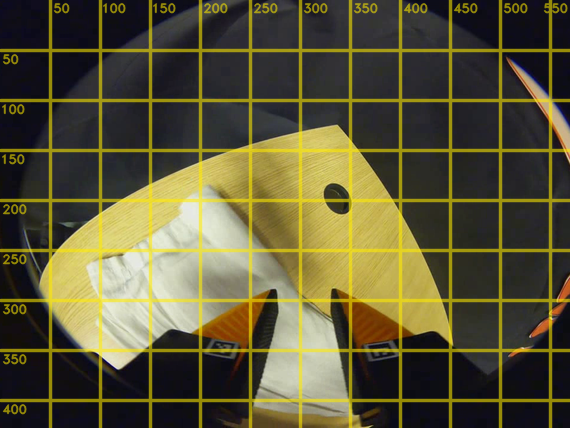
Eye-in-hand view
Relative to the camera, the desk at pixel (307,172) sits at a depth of 30.6 cm.
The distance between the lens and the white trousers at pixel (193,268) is 19.1 cm.
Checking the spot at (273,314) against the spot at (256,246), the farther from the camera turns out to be the spot at (256,246).
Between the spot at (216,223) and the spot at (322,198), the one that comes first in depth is the spot at (216,223).
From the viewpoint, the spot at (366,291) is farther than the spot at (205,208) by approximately 4.8 cm.
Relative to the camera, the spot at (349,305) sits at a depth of 11.0 cm.
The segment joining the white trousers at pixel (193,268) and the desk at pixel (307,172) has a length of 23.4 cm.
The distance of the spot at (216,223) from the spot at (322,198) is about 16.7 cm.
